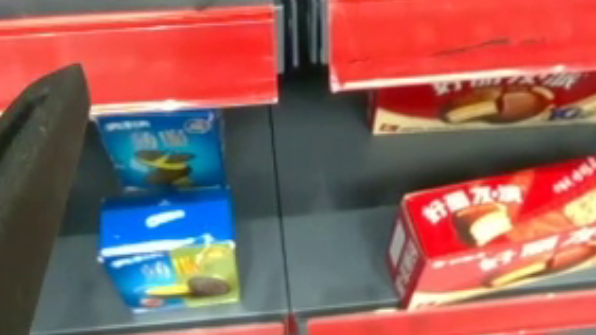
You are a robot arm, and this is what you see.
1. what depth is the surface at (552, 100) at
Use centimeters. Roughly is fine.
67
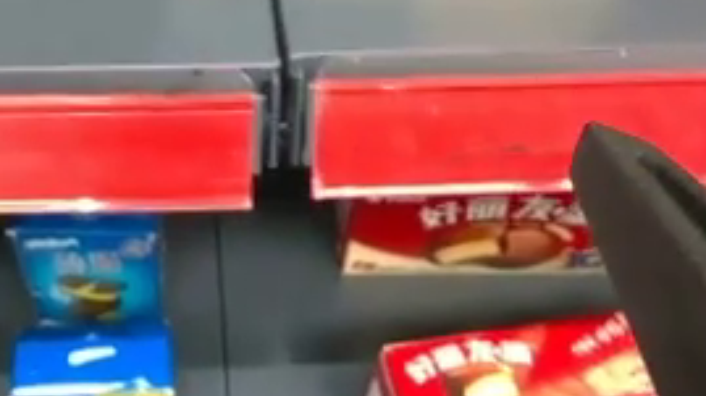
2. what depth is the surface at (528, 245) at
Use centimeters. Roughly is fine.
72
